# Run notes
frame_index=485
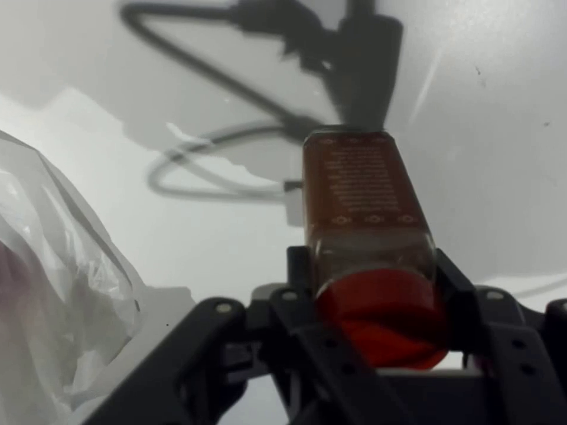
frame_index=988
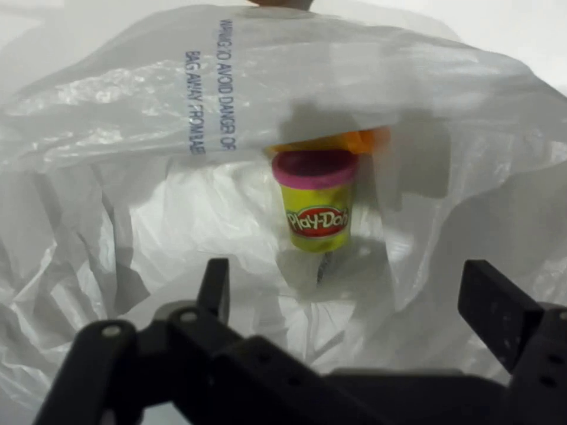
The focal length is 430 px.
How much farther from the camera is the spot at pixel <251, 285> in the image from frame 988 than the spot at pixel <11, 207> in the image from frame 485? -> 9 centimetres.
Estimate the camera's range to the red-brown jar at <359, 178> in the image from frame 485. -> ~16 centimetres.
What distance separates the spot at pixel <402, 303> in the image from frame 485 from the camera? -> ~13 centimetres.
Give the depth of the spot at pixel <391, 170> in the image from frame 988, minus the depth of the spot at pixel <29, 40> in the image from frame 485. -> 7 centimetres.
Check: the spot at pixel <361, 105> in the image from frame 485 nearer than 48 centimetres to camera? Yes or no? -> Yes.
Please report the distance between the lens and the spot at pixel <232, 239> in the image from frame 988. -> ~32 centimetres.
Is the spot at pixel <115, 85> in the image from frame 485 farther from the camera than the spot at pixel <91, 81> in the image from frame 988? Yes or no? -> Yes.
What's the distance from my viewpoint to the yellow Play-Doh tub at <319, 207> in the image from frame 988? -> ~25 centimetres.
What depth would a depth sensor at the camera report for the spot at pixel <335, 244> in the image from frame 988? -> ~27 centimetres.
